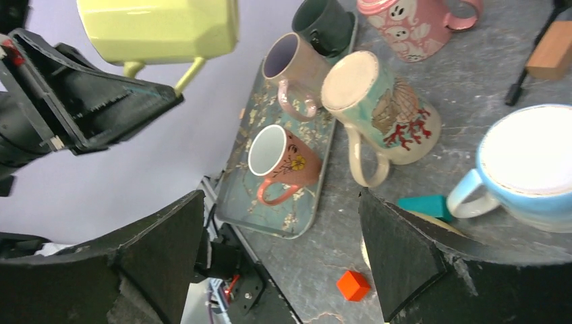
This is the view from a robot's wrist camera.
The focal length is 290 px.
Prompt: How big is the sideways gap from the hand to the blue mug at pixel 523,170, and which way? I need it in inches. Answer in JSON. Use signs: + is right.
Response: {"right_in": 7.0}

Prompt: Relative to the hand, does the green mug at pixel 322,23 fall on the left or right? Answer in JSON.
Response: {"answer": "right"}

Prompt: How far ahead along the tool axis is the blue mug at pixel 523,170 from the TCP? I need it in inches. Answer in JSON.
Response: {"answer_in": 1.9}

